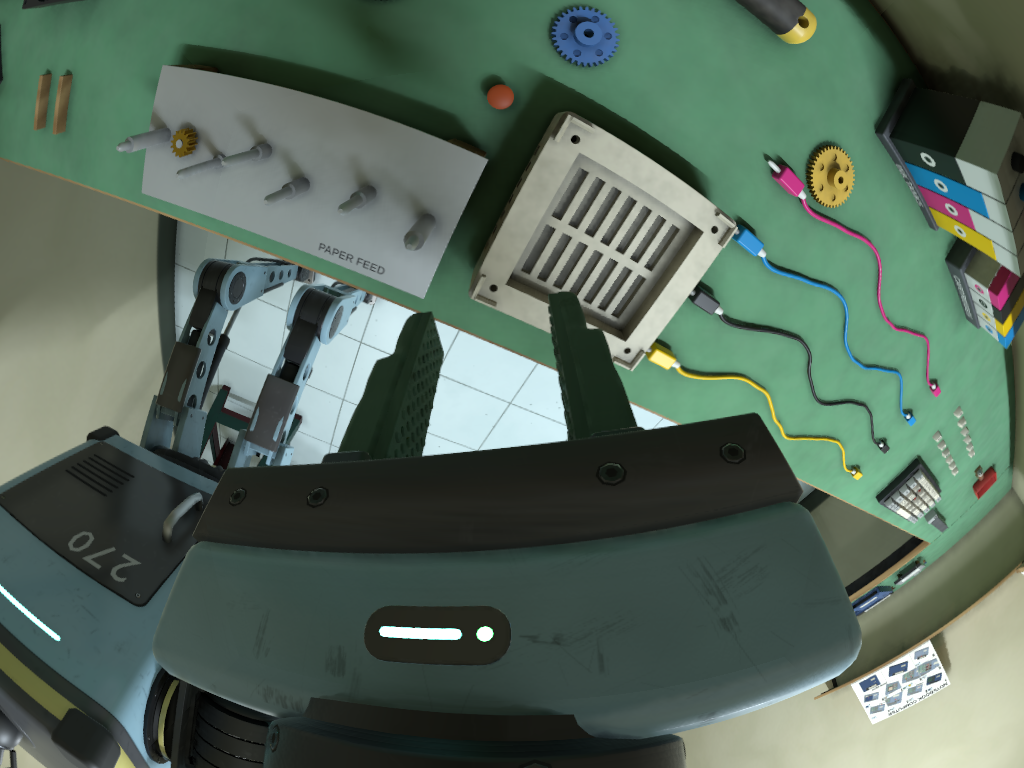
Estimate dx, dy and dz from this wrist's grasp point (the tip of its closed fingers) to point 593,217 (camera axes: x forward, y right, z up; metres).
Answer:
(0.084, 0.058, 0.082)

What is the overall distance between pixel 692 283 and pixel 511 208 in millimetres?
129

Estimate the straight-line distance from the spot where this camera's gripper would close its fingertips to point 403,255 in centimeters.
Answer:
12.2

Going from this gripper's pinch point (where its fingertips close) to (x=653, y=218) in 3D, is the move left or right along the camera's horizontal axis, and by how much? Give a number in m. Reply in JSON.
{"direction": "right", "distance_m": 0.098}

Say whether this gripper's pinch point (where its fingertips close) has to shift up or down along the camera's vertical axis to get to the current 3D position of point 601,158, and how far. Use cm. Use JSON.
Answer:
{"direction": "up", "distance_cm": 10.5}

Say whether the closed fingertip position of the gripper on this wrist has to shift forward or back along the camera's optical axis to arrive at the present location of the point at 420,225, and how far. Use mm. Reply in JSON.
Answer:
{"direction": "forward", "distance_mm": 51}

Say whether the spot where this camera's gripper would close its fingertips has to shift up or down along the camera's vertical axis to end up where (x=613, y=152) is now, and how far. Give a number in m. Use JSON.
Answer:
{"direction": "up", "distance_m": 0.108}

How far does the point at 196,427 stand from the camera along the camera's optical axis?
0.60 metres

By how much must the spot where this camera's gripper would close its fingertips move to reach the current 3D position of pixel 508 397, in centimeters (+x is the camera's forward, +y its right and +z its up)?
(124.1, -0.5, -6.9)

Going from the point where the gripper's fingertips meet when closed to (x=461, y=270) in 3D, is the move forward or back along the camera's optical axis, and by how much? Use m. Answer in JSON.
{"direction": "forward", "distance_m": 0.133}

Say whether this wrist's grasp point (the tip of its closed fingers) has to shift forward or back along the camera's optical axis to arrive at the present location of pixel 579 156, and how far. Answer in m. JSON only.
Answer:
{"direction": "forward", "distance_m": 0.060}

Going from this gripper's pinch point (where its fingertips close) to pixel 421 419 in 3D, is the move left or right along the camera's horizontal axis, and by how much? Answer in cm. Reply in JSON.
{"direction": "left", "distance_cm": 2.0}

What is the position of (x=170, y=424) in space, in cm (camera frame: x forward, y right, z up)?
(60.1, -68.3, -8.1)

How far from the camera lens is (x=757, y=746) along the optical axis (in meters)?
1.29

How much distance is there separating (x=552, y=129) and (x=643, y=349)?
16.1 centimetres

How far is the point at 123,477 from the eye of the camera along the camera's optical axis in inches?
13.86

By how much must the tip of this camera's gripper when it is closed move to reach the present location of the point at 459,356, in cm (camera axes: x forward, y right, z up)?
(113.7, -16.2, 6.6)

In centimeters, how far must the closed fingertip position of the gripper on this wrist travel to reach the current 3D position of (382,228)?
12.8

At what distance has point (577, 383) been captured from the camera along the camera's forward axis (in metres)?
0.10

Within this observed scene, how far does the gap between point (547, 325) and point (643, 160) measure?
124 millimetres
